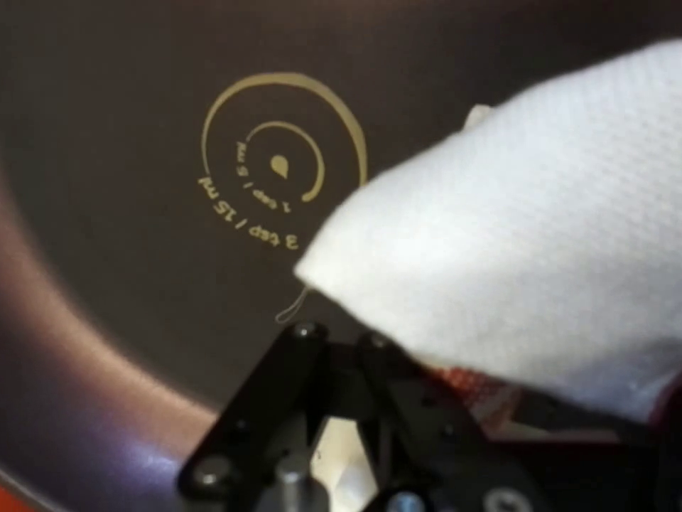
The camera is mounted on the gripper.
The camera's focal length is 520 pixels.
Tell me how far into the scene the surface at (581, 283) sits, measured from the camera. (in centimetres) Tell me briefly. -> In this image, the depth of the surface at (581, 283) is roughly 10.9 cm.
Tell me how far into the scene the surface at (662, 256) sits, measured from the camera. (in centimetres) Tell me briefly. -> The range from the camera to the surface at (662, 256) is 10.4 cm.
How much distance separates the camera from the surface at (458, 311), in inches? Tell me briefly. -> In this image, the depth of the surface at (458, 311) is roughly 4.6 in.
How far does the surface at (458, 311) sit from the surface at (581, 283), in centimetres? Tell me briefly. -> The distance of the surface at (581, 283) from the surface at (458, 311) is about 2.7 cm.
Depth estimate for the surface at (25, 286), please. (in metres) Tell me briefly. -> Seen from the camera, the surface at (25, 286) lies at a depth of 0.232 m.
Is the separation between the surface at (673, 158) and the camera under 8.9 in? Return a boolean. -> True
